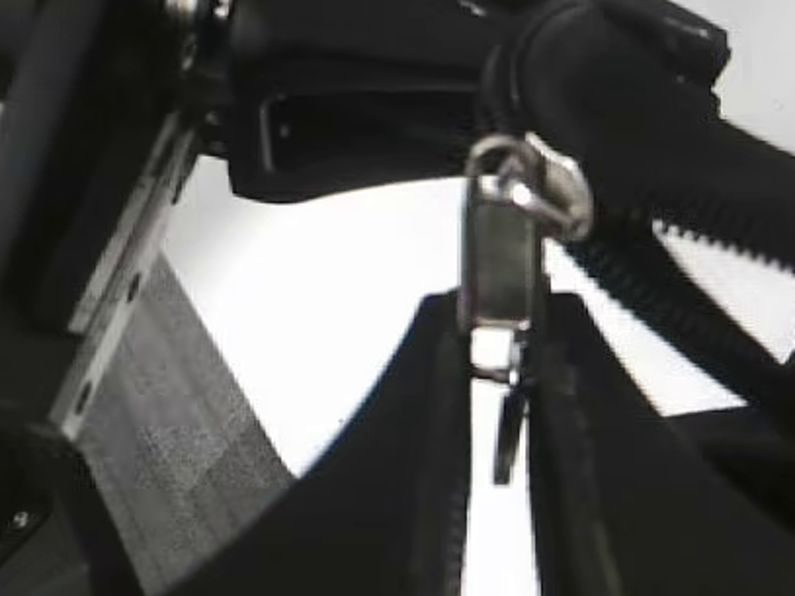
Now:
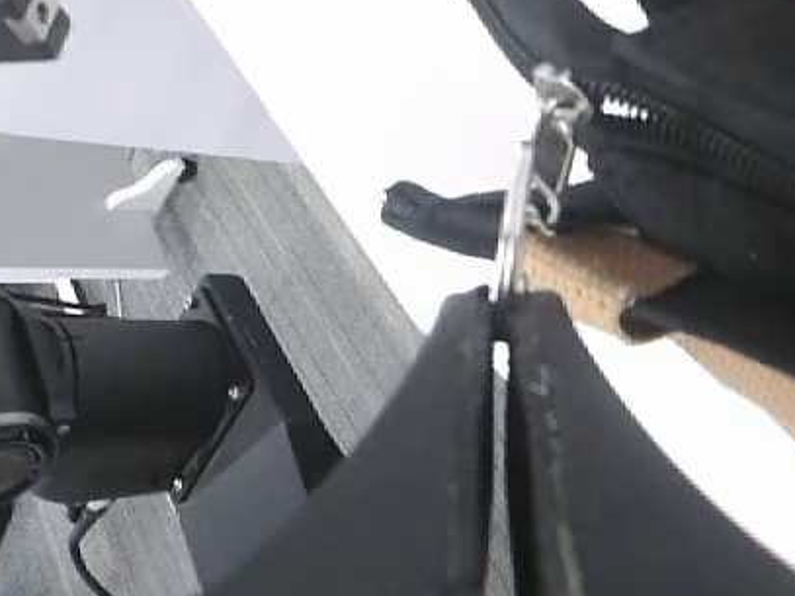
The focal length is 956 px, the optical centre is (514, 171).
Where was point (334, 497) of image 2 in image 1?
on the gripper
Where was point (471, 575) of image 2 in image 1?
on the gripper
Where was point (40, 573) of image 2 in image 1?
out of view
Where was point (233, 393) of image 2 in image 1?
[20, 520]
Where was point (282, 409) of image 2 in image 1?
[85, 549]
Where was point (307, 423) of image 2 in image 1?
[116, 568]
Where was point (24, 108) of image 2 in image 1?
out of view
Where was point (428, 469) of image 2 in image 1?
on the gripper
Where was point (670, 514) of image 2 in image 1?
on the gripper
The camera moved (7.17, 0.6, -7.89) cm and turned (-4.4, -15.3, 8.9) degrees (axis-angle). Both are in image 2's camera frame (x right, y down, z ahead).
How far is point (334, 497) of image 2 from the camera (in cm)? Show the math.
Same point in image 1: it moves with the camera, so can't triangulate
Estimated depth ≈ 7.6 cm
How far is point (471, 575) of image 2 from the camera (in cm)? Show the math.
Same point in image 1: it moves with the camera, so can't triangulate
Estimated depth ≈ 6.5 cm
